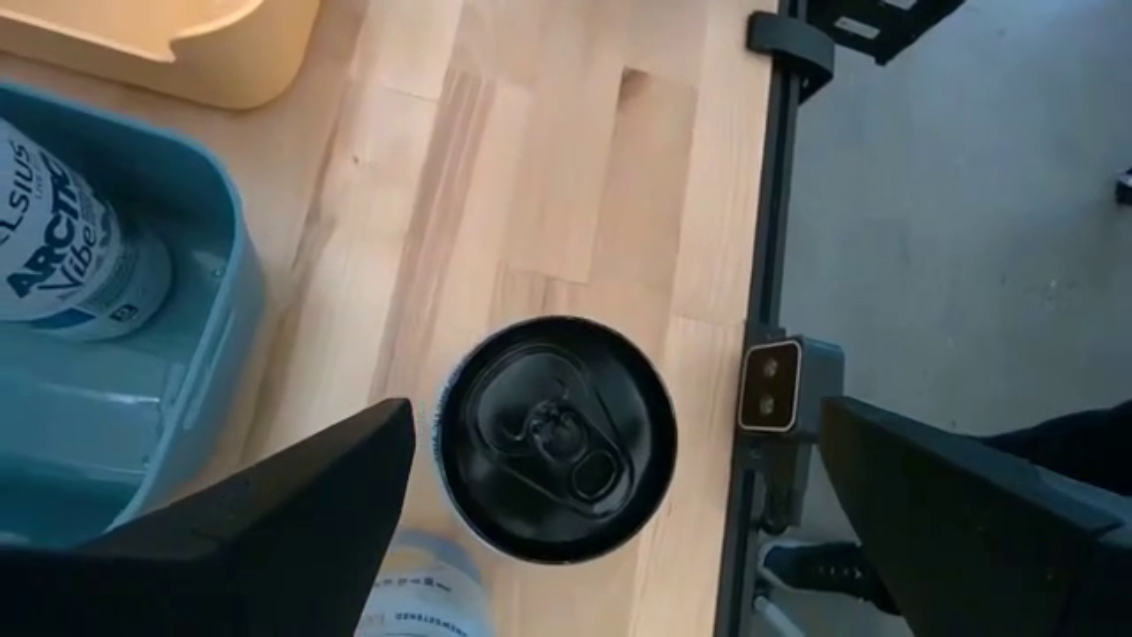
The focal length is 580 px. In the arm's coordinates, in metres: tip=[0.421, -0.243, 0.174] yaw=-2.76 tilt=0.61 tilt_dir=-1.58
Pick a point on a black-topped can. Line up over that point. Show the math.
Black-topped can: pixel (556, 418)
Spot straight below the gripper: (591, 428)
Gap right in the image ≈ -0.008 m
Gap up in the image ≈ 0.002 m
Image right, in the arm's axes = (cos(yaw), sin(yaw)) = (cos(-2.76), sin(-2.76)) = (-0.928, -0.372)
Image up, in the arm's axes = (-sin(yaw), cos(yaw)) = (0.372, -0.928)
Move = gap right · image right + gap up · image up = -0.008 · (-0.928, -0.372) + 0.002 · (0.372, -0.928) = (0.008, 0.001) m
Target = tip + move = (0.421, -0.243) + (0.008, 0.001) = (0.429, -0.242) m
Distance to move = √(0.008² + 0.001²) = 0.008 m
Lined up before the move (within 0.02 m)? 0.008 < 0.02, so yes
